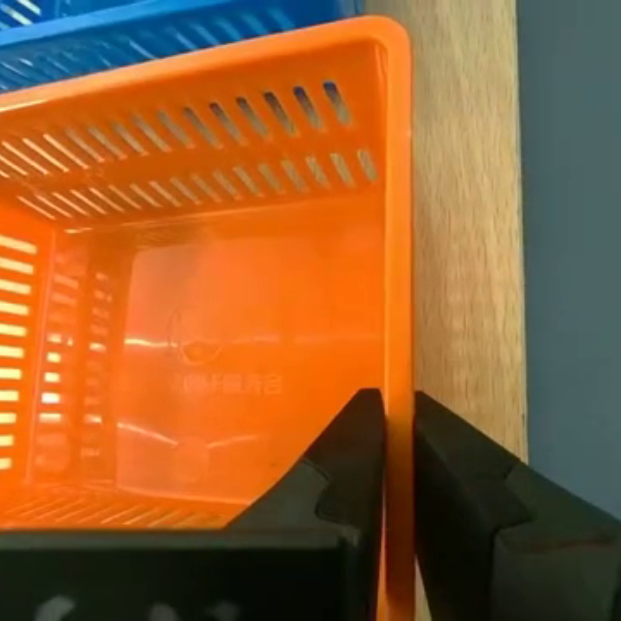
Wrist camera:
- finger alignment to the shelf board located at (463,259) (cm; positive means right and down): +2.4, -1.6
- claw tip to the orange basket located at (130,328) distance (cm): 11.7
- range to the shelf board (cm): 15.9
